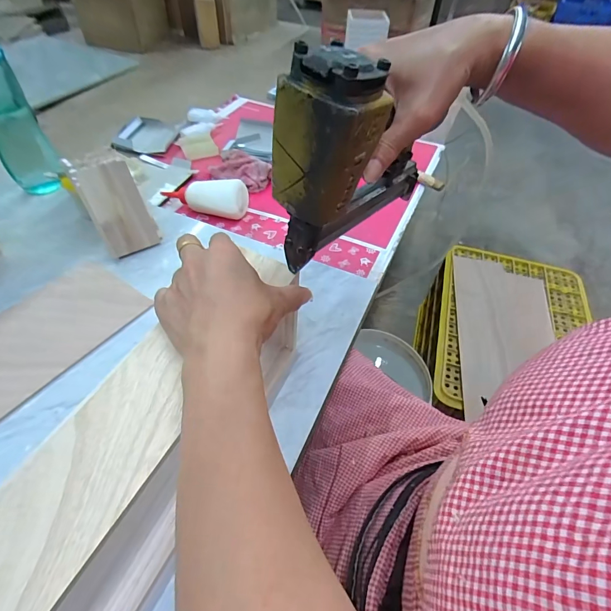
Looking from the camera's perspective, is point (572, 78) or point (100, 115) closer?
point (572, 78)

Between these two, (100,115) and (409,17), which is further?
(409,17)

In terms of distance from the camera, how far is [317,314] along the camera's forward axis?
1.619 ft

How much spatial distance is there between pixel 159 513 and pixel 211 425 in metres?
0.198

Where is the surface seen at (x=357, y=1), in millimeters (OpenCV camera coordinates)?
(155, -904, 1081)

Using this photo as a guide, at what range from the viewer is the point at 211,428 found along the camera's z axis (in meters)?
0.187

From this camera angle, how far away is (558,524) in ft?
0.392

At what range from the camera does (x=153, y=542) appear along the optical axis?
308 millimetres

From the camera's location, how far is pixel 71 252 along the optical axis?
55.1 centimetres

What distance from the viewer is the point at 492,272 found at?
1125 mm

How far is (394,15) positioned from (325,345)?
3.654ft

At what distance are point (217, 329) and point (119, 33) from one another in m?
1.475

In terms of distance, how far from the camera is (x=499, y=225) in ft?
6.141

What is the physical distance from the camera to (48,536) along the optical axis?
0.204m

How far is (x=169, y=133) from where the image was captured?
0.836 metres

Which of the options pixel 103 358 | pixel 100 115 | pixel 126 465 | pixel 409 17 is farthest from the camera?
pixel 409 17

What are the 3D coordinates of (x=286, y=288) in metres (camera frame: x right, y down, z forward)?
(-0.017, -0.015, 0.317)

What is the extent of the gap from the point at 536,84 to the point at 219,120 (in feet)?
2.447

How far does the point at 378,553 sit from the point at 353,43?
47.76 inches

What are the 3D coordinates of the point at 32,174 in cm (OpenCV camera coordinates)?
(-47.4, -22.6, 62.8)

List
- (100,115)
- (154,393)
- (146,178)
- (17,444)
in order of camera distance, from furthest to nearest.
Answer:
(100,115) > (146,178) > (17,444) > (154,393)

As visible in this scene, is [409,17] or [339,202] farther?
[409,17]

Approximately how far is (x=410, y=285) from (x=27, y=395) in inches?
53.90
